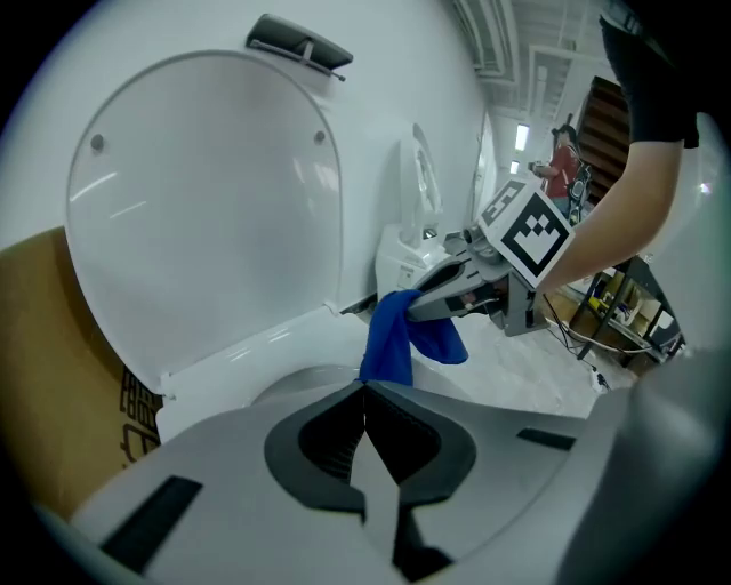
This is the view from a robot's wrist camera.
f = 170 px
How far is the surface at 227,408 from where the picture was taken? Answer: 15.6 centimeters.
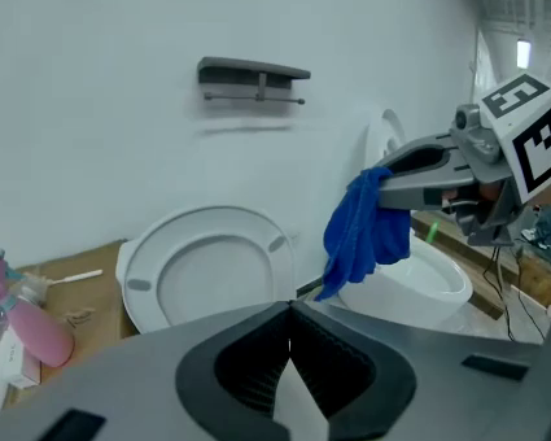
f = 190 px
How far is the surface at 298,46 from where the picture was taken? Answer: 48.6 centimeters.
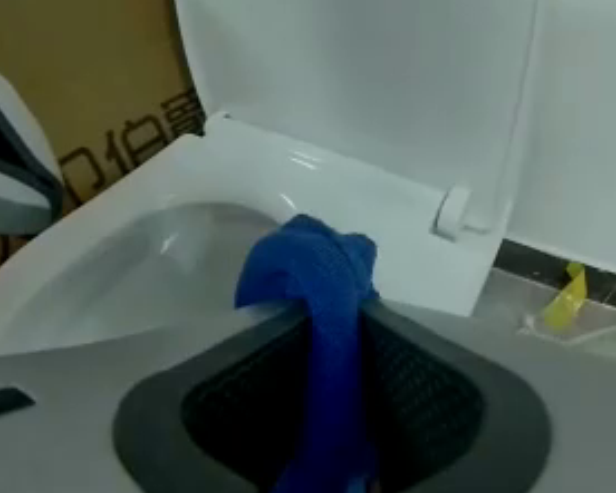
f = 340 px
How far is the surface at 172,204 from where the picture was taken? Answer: 32.9 centimeters.
